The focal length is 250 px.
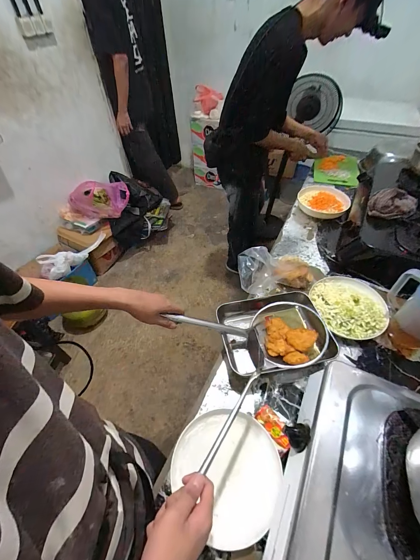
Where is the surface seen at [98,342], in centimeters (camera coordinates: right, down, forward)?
(-72.1, 40.3, 159.3)

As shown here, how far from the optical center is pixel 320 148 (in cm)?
128.6

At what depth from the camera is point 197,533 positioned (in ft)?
0.91

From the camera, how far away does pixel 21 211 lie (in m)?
1.66

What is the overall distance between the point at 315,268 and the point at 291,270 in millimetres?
120

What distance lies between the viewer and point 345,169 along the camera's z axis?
116.8 cm

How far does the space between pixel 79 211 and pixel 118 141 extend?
0.88 metres

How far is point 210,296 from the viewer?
1859 mm

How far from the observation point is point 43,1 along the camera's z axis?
159.6 centimetres

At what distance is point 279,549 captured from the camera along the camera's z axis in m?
0.34

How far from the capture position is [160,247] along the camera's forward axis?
2.16m

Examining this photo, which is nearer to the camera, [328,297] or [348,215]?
[328,297]

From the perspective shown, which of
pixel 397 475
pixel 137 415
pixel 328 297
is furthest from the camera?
pixel 137 415

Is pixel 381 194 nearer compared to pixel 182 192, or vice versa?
pixel 381 194

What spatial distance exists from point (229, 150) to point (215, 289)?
0.94 m

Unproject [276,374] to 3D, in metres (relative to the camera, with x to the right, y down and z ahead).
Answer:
(0.151, 0.216, 0.559)

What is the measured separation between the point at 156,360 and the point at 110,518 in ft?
3.97

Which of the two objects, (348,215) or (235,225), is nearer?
(348,215)

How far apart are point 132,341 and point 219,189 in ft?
6.08

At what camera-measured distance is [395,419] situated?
1.263 ft

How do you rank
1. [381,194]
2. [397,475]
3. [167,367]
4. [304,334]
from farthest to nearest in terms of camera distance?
[167,367], [381,194], [304,334], [397,475]

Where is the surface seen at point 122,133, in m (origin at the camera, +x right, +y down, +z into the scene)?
(-0.764, -1.282, 2.159)

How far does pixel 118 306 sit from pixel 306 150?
116.8 cm
